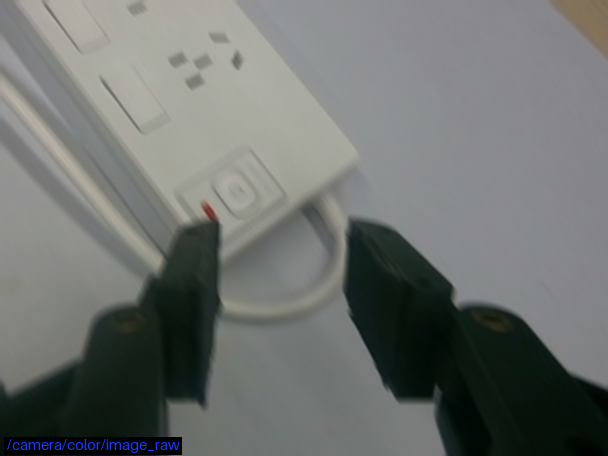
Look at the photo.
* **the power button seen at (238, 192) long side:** 19 mm.
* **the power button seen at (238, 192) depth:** 165 mm.
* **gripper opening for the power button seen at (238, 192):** 13 mm.
